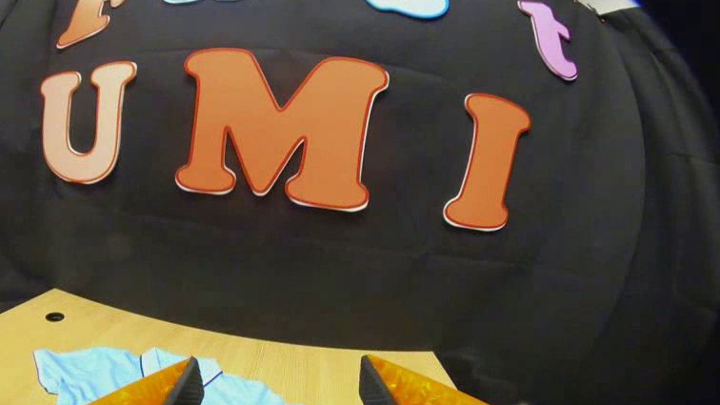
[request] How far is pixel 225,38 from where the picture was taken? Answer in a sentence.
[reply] In camera coordinates, pixel 225,38 has a depth of 48 cm.
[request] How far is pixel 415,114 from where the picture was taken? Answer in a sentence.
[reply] In camera coordinates, pixel 415,114 has a depth of 56 cm.
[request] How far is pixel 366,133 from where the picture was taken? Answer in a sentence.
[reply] In camera coordinates, pixel 366,133 has a depth of 54 cm.
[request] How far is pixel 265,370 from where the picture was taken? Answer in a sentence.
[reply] In camera coordinates, pixel 265,370 has a depth of 49 cm.
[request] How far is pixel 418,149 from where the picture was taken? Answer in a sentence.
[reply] In camera coordinates, pixel 418,149 has a depth of 56 cm.
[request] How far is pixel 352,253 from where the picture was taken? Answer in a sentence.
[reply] In camera coordinates, pixel 352,253 has a depth of 58 cm.
